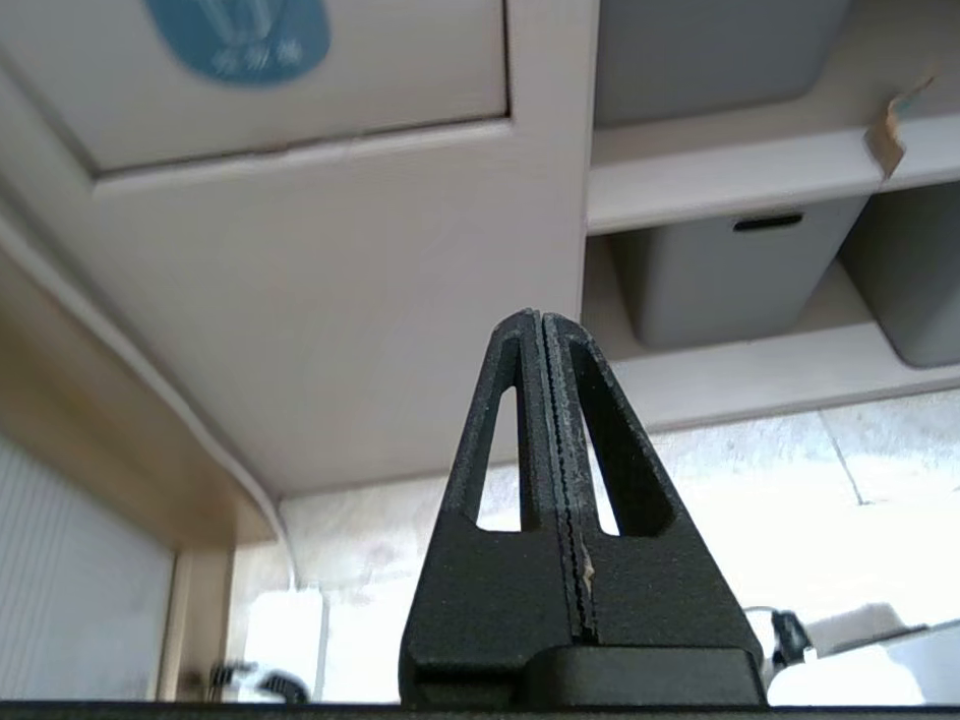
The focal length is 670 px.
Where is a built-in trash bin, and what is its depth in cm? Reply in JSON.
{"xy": [402, 59], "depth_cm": 42.8}
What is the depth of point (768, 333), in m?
0.960
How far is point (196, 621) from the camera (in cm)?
81.0
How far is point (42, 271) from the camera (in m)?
0.462
